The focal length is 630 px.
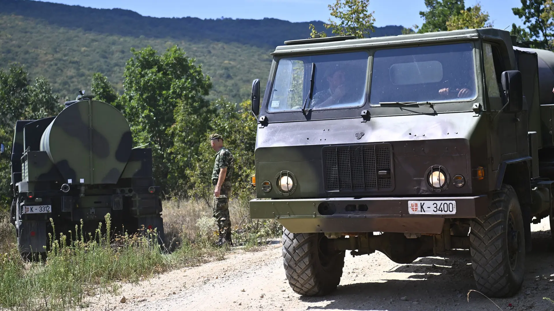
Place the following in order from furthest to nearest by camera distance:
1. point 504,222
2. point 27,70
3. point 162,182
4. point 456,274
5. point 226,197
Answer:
point 27,70 → point 162,182 → point 226,197 → point 456,274 → point 504,222

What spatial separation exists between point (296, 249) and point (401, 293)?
3.88 feet

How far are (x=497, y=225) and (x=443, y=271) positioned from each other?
78.9 inches

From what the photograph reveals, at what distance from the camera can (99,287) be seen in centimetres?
773

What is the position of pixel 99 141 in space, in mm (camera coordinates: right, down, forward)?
(-3012, -235, 10656)

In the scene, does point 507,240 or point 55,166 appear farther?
point 55,166

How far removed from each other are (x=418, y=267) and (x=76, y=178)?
587 centimetres

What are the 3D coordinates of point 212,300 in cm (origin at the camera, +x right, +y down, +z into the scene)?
(-68, 153, 664)

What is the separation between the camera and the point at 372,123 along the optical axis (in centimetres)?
580

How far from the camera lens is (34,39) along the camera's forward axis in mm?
70375

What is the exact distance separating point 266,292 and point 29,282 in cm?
287

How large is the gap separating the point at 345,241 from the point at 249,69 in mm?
74429

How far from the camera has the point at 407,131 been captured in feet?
18.2

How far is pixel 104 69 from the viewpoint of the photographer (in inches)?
2515

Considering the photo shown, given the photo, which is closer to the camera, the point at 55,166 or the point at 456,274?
the point at 456,274

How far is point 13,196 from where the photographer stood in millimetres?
12148

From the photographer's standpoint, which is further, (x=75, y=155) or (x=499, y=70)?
(x=75, y=155)

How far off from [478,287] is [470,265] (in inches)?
76.5

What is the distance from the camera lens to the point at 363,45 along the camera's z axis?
6.16 m

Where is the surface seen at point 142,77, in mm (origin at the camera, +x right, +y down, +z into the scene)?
(-7025, -4087, 32719)

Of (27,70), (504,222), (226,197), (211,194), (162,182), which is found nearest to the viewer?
(504,222)

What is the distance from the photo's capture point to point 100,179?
10578 mm

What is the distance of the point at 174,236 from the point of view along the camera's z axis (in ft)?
39.4
